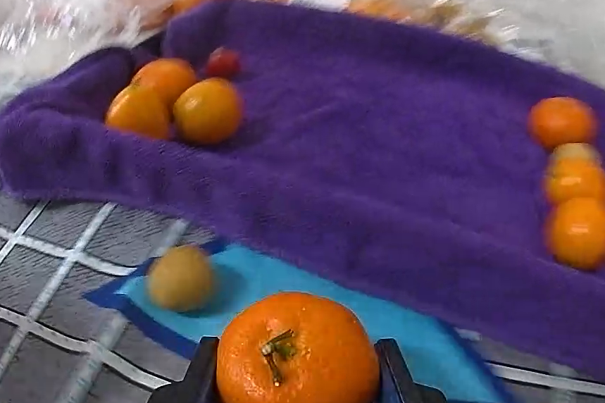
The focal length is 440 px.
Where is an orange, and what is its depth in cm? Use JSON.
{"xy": [295, 365], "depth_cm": 9.3}
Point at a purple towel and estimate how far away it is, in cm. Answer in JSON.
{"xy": [385, 165], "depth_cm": 21.2}
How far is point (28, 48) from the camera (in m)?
0.295
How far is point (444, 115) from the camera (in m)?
0.251
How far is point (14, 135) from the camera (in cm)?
17.9
